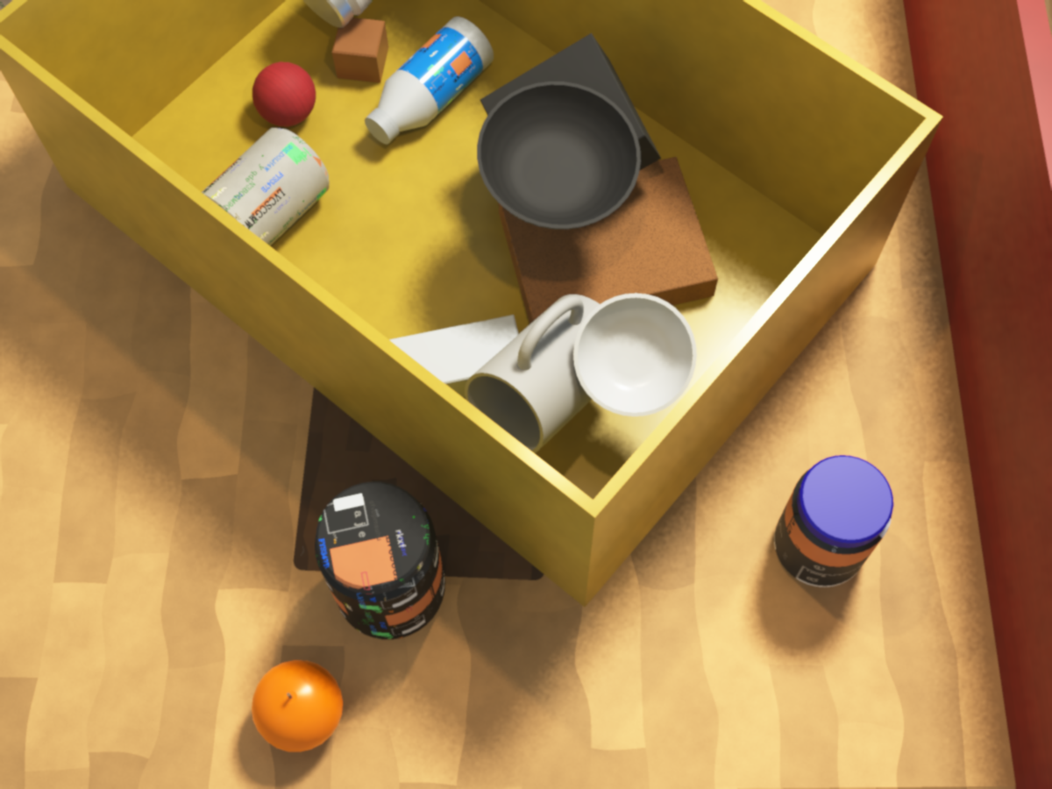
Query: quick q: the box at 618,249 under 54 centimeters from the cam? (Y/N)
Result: N.
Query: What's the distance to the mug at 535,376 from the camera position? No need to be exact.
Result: 105 centimeters.
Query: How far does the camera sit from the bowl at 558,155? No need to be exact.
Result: 113 centimeters.
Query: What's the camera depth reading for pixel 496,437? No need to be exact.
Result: 92 centimeters.
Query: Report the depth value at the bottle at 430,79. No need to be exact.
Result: 124 centimeters.
